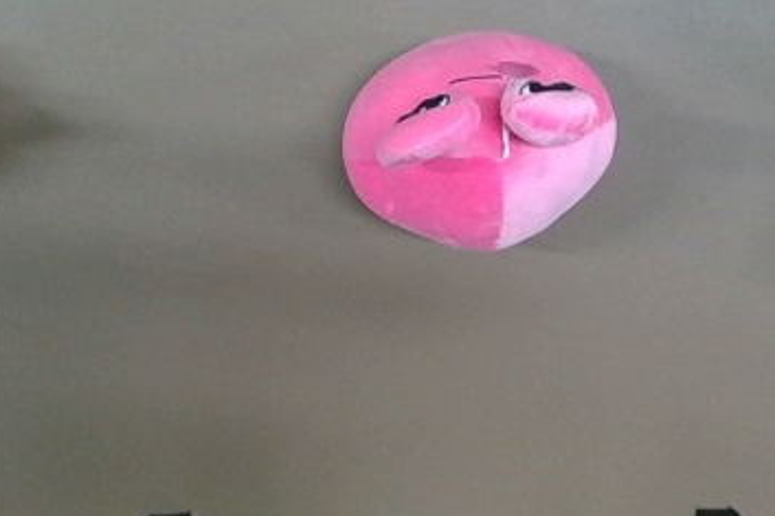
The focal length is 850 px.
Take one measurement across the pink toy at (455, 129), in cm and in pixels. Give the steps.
Physical size: about 17.9 cm
Edges: (358, 97), (600, 177)
Apparent size = sqrt((600 - 358)^2 + (177 - 97)^2) = 255 px
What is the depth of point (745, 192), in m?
0.679
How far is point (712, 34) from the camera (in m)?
0.652
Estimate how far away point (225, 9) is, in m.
0.654
